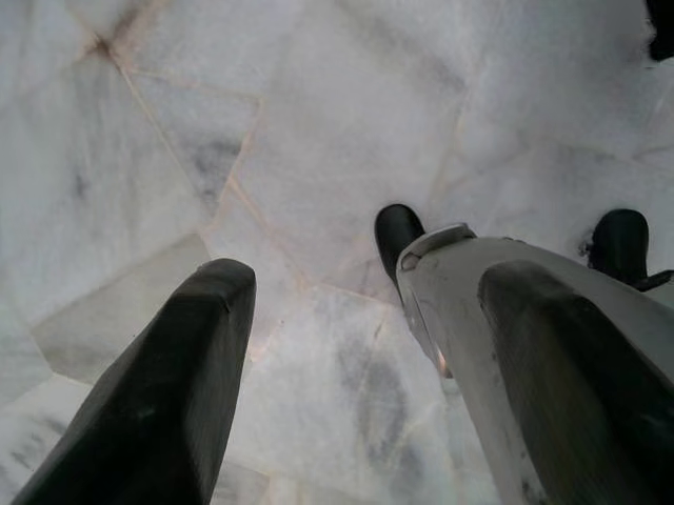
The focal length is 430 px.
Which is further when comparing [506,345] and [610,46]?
[610,46]

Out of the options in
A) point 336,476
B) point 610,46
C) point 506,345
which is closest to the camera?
point 506,345

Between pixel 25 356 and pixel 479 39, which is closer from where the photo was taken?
pixel 479 39

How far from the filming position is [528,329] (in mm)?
80

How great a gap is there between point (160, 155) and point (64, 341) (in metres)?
0.336

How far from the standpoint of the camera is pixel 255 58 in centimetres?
59.4

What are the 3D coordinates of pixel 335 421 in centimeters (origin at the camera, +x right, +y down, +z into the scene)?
(-0.3, 26.2, 64.7)

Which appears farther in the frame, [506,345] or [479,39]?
[479,39]

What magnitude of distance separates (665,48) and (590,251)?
0.893ft

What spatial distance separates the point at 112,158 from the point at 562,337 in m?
0.686

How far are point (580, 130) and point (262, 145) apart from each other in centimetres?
44.1

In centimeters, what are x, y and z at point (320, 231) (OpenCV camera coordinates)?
(-2.4, -2.7, 61.8)

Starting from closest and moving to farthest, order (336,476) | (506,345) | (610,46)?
(506,345)
(610,46)
(336,476)

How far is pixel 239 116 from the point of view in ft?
1.985

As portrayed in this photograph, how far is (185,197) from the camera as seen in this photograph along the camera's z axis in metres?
0.625

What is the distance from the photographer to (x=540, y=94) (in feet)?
1.883

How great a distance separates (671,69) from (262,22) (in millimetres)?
551

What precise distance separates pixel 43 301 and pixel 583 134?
839 mm

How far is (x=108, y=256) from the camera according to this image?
647mm

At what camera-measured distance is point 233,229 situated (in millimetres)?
626

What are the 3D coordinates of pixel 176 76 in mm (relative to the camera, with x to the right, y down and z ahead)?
(-229, -249, 604)

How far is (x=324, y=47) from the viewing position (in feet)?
1.925

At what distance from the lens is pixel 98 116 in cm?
62.0
